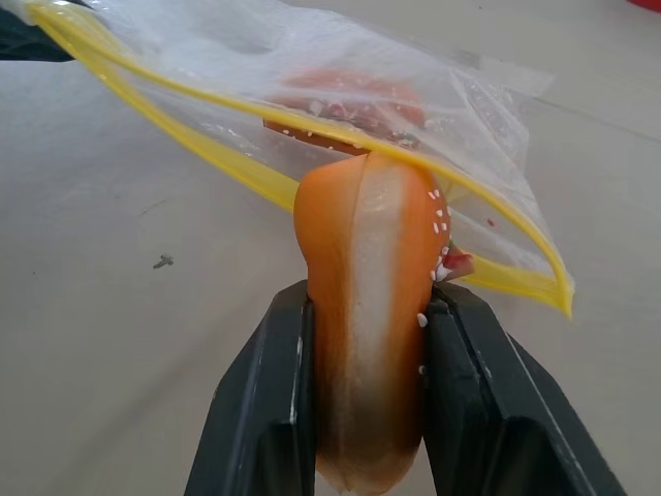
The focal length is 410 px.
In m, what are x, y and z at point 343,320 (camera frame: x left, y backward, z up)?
(-0.003, -0.070, -0.012)

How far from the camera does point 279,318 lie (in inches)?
2.83

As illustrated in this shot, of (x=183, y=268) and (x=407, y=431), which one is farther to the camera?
(x=183, y=268)

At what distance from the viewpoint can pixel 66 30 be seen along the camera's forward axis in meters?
0.12

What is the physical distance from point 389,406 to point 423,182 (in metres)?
0.04

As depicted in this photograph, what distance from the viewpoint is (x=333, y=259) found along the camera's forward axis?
0.07 m

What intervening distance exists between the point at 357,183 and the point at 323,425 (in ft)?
0.14

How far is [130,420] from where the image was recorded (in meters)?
0.13

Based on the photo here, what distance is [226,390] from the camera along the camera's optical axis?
0.06 meters

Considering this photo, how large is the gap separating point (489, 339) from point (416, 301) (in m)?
0.01

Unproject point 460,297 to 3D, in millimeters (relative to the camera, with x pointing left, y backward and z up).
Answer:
(-26, -76, -9)

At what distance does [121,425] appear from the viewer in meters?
0.13

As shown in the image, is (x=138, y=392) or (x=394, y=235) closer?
(x=394, y=235)

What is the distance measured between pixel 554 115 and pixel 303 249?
0.682ft

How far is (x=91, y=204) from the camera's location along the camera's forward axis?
189 millimetres

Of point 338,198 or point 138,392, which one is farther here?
point 138,392

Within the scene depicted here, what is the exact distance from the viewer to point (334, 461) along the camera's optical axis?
7.0 centimetres

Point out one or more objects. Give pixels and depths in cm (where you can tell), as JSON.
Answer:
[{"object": "pale orange snack", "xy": [363, 341], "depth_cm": 6.8}, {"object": "darker snack", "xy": [345, 102]}]
